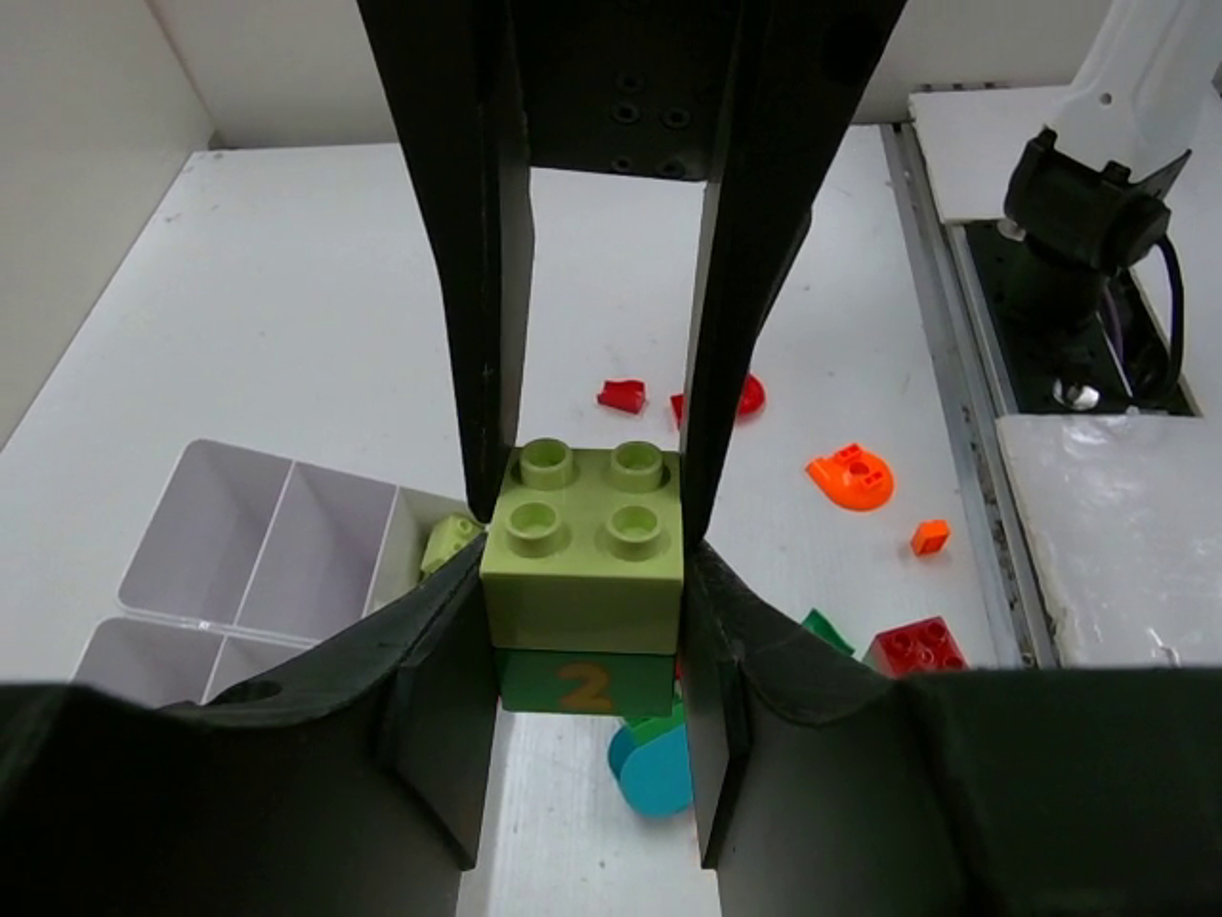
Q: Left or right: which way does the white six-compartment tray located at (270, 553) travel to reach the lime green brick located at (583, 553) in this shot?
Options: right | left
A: right
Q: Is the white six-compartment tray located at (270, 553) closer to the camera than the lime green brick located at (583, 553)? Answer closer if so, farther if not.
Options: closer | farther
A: farther
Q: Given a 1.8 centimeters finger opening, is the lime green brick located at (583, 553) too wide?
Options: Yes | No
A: Yes
